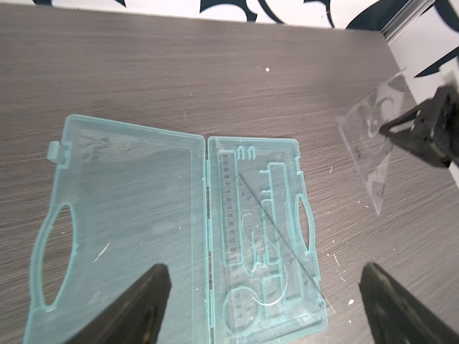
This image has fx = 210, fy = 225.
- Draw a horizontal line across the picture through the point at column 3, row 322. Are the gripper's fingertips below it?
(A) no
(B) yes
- A
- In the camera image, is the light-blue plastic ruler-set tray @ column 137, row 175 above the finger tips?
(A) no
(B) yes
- B
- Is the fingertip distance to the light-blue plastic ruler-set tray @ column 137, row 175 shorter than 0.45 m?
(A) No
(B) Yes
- B
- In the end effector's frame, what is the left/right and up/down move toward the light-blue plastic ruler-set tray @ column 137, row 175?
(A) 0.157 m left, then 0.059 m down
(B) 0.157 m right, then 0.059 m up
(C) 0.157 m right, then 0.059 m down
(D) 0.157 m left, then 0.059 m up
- A
